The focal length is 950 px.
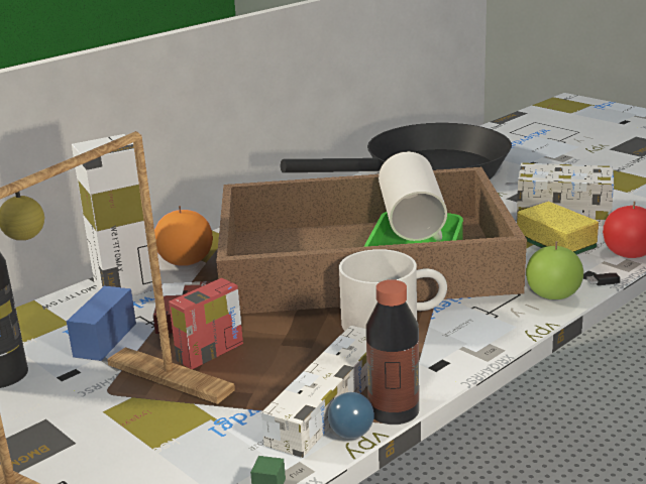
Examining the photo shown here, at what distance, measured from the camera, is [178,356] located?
1.084m

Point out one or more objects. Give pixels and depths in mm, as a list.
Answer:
- block [101, 323]: 1093 mm
- bottle [393, 356]: 927 mm
- box [206, 323]: 1068 mm

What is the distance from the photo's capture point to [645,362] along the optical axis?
8.231 ft

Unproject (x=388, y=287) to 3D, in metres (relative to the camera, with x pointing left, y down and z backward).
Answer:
(-0.063, 0.044, -0.922)

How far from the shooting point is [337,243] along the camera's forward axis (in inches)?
53.40

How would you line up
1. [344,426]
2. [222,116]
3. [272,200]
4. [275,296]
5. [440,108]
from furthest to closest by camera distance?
[440,108] > [222,116] > [272,200] > [275,296] > [344,426]

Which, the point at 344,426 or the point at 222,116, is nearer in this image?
the point at 344,426

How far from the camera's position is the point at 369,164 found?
153.9 centimetres

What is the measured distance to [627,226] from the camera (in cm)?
124.1

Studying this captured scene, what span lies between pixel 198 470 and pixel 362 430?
16.3 cm

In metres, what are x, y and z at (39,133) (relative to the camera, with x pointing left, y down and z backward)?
(0.426, -0.163, -1.426)

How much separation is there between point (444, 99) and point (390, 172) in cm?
81.0

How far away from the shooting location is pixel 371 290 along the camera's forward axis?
1083mm

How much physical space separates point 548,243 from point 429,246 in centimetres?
22.5

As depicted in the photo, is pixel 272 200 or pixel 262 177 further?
pixel 262 177

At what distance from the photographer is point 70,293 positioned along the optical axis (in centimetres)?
126.0

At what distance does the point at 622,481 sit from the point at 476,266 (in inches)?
44.37

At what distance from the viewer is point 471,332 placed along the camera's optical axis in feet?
3.677
